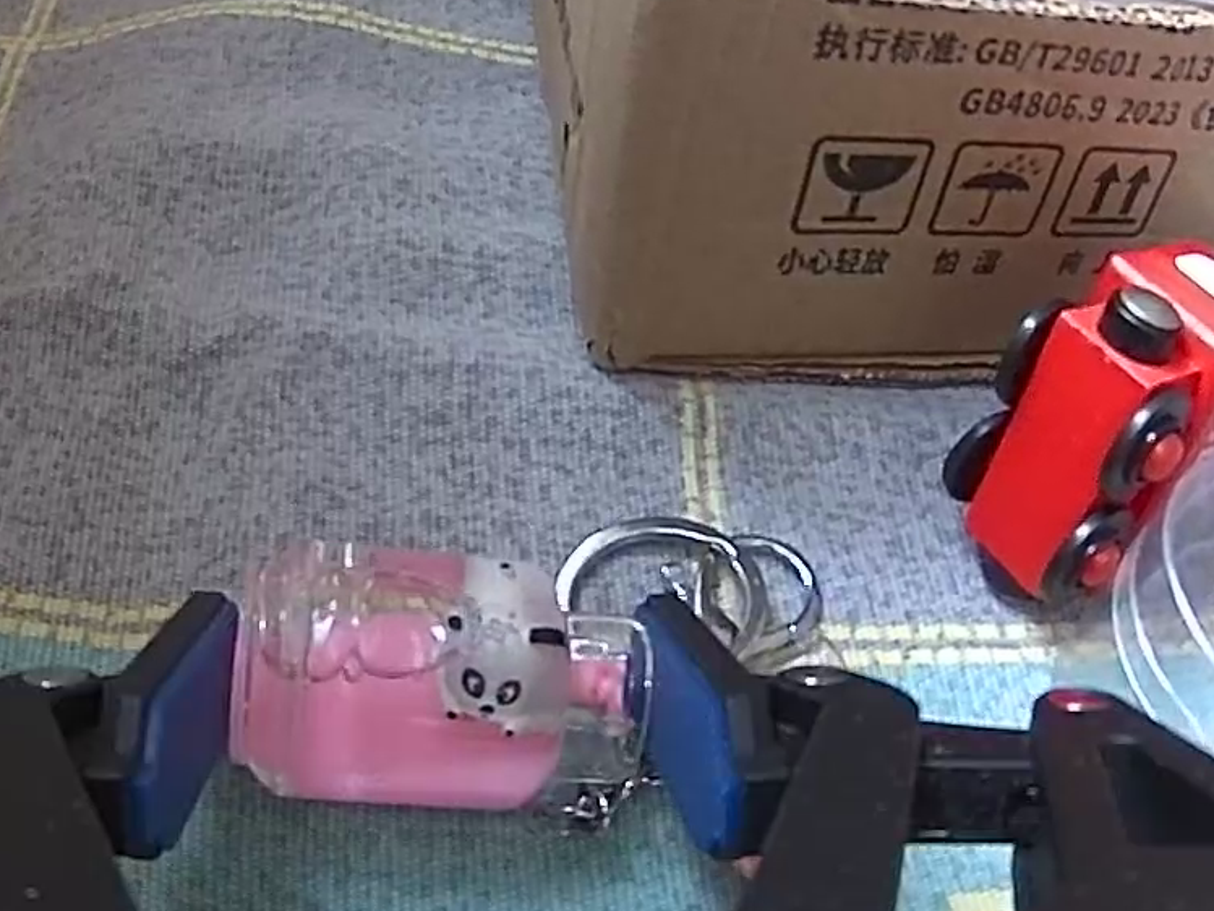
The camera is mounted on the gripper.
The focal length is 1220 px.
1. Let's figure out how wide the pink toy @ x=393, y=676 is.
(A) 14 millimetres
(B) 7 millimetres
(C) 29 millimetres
C
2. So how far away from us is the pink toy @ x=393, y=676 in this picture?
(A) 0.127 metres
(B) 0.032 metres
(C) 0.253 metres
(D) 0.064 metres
A
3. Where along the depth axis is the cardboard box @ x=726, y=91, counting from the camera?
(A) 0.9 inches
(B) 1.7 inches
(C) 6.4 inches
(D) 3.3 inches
C
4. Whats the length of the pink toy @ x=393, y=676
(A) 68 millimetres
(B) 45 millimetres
B
